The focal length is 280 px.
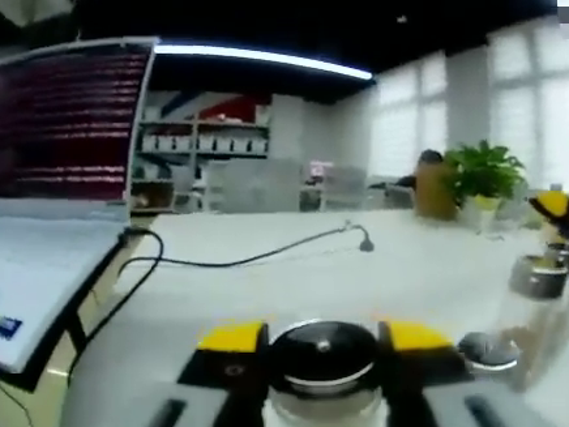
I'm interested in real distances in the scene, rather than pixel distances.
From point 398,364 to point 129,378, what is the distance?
0.244m

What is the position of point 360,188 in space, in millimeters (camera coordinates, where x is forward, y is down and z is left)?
(2922, -275, -843)

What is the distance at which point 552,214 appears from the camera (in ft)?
0.730

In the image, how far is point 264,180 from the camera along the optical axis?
1.660m

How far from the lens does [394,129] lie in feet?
12.553

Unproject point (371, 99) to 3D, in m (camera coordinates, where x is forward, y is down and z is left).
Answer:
(4.326, -2.012, -1.489)

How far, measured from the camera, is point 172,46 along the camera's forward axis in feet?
9.495

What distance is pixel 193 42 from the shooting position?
2.972m

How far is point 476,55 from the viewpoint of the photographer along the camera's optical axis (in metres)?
2.149

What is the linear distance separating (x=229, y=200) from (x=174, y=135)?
12.838 feet

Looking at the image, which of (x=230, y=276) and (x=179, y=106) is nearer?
(x=230, y=276)

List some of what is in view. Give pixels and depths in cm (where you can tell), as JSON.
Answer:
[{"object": "white table", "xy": [292, 285], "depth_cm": 43.6}, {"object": "laptop", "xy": [25, 200]}, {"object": "seasoning bottle", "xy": [321, 396], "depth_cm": 7.8}, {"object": "cable", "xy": [230, 265]}, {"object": "potted plant", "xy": [483, 175], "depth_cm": 84.5}, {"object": "loose cap", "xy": [488, 351], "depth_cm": 10.8}]

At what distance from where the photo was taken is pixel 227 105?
502.9cm

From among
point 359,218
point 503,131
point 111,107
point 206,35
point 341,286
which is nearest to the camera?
point 111,107

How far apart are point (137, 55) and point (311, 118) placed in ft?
18.043

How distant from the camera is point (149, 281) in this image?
411 mm

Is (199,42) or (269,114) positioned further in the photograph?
(269,114)

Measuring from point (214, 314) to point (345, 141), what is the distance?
536.8 centimetres
